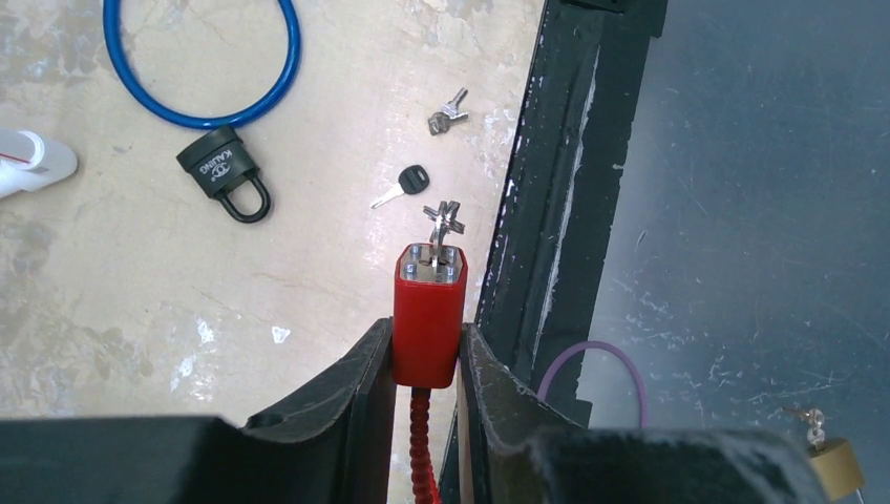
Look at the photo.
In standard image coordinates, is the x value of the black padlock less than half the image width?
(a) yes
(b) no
a
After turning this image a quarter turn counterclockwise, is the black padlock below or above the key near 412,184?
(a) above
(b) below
b
